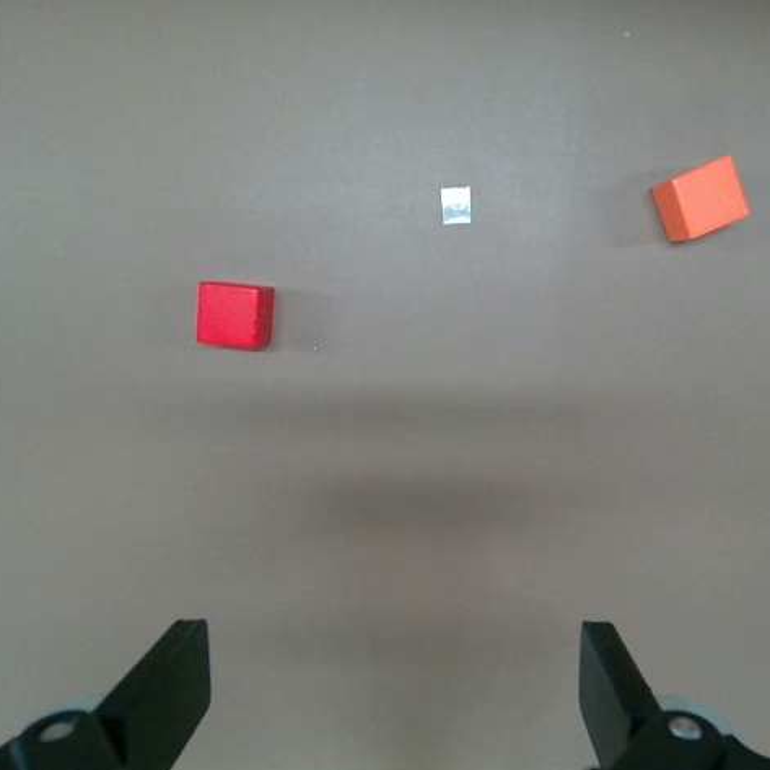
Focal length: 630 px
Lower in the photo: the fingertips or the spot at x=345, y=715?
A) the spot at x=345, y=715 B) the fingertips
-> A
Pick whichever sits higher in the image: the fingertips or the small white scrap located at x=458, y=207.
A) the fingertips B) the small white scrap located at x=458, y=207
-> B
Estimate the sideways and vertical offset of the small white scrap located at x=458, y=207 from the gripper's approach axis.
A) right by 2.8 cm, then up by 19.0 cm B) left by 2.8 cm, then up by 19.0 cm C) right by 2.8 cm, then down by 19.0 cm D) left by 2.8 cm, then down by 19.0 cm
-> A
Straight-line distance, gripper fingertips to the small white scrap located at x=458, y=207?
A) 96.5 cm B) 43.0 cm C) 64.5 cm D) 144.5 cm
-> B
